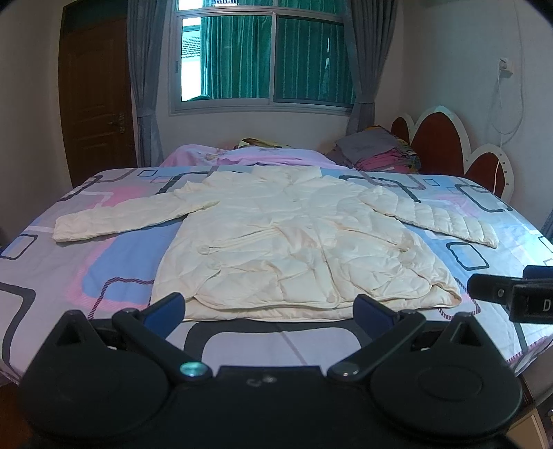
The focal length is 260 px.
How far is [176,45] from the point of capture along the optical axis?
156.0cm

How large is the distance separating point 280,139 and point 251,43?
2.992ft

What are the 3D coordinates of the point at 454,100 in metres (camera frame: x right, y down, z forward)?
(1.226, -0.962, 1.306)

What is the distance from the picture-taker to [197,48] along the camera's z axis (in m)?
1.64

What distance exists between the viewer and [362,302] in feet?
0.41

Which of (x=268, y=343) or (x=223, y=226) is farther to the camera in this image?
(x=223, y=226)

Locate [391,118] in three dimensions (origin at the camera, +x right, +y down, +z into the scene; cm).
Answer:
(102.4, -108.9, 202.0)

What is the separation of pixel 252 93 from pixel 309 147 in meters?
0.69

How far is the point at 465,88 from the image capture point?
1.17 metres

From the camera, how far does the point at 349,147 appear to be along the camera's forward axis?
5.999ft

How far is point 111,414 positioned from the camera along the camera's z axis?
0.122 feet

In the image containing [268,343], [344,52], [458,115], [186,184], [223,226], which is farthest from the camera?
[344,52]

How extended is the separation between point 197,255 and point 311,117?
77.55 inches

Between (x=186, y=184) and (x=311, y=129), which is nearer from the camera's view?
(x=186, y=184)

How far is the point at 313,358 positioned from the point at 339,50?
237.8cm

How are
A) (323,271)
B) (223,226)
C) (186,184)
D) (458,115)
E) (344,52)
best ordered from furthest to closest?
(344,52)
(458,115)
(186,184)
(223,226)
(323,271)

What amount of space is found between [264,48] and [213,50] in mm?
427

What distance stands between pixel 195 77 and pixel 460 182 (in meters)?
2.06

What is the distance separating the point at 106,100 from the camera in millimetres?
1599

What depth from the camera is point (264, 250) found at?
439 millimetres

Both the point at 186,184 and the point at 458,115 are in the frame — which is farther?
the point at 458,115

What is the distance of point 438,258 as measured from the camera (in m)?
0.45

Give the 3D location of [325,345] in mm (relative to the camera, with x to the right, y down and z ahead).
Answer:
(59, 139, 308)
